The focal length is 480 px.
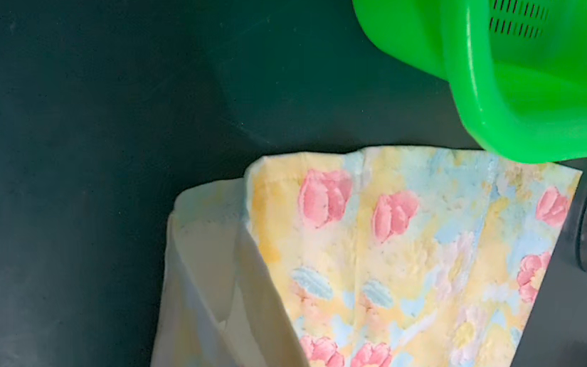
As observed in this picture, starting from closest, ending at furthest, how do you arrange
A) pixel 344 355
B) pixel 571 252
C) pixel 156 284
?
1. pixel 156 284
2. pixel 344 355
3. pixel 571 252

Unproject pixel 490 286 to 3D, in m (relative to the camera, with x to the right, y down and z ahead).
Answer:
(0.154, 0.076, 0.362)

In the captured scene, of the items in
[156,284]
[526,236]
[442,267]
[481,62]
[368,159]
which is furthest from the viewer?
[526,236]

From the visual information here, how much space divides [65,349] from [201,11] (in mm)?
139

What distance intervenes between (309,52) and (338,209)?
0.248 ft

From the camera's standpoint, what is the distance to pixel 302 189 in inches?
9.35

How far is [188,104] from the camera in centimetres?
20.1

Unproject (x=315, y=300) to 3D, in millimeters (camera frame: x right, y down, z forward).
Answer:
(13, 61, 257)

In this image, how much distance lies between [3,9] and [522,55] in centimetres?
28.8

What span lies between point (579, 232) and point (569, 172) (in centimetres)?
9.1

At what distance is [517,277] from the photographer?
0.38 meters

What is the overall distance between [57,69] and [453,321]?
0.29 meters

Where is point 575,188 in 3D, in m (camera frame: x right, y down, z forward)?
(0.234, 0.006, 0.392)

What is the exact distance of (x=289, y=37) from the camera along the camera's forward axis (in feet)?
0.73

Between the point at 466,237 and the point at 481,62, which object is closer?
the point at 481,62

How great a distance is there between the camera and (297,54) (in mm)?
225

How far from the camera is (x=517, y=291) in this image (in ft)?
1.26

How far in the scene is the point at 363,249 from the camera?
10.77 inches

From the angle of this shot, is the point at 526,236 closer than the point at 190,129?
No

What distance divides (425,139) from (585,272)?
30.3 centimetres

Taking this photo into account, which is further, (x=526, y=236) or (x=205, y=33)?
(x=526, y=236)

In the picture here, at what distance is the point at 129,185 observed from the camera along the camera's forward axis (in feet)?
0.64

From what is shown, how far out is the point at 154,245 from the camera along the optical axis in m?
0.21
